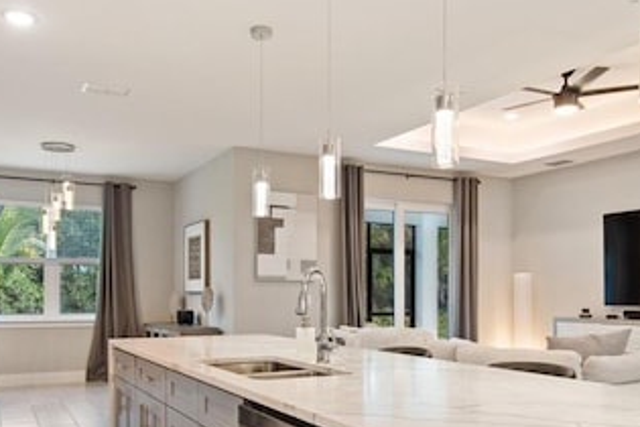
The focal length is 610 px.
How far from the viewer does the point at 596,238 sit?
708cm

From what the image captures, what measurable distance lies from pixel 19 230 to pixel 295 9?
18.6 feet

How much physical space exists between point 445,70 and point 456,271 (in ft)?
13.0

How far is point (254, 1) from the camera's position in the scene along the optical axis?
329cm

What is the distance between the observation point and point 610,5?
11.1ft

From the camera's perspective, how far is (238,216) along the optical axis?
6339 mm

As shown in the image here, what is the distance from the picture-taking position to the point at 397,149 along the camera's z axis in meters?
6.63

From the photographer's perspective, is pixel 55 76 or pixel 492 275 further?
pixel 492 275

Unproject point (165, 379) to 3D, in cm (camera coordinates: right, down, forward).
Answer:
(-69, 74, 263)

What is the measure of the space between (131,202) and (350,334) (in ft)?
13.5

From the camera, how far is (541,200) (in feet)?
26.0

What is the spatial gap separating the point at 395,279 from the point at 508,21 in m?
4.36

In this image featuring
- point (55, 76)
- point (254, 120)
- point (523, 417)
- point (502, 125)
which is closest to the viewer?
point (523, 417)

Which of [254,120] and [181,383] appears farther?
[254,120]

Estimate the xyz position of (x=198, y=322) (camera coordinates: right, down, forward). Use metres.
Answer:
(-1.46, 1.31, 7.13)

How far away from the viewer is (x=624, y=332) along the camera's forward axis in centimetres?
470

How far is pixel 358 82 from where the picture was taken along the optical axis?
456 centimetres

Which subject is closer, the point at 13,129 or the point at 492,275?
the point at 13,129

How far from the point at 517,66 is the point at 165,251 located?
5.41 m

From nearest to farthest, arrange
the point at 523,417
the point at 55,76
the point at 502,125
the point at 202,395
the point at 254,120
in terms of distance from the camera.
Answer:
the point at 523,417 < the point at 202,395 < the point at 55,76 < the point at 254,120 < the point at 502,125

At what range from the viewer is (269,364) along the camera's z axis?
8.98ft

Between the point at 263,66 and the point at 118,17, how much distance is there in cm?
105

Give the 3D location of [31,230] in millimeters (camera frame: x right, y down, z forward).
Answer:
(-3661, 236, 7607)
